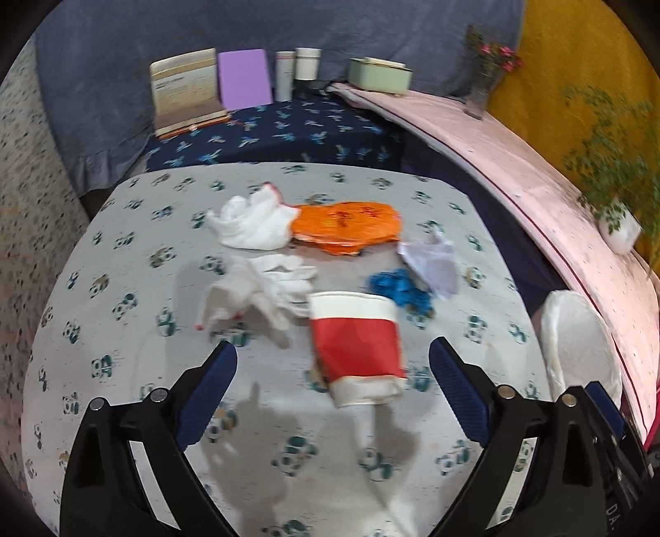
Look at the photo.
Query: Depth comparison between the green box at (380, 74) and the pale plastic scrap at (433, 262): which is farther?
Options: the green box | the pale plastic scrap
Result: the green box
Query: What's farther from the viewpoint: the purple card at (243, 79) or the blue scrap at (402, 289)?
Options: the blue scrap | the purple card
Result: the purple card
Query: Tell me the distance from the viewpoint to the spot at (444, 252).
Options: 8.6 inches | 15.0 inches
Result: 8.6 inches
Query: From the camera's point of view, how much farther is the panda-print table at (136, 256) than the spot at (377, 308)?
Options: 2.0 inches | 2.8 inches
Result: 2.0 inches
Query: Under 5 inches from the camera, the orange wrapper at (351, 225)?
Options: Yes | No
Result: No
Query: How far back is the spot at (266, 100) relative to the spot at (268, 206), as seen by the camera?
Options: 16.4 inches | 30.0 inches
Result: 16.4 inches
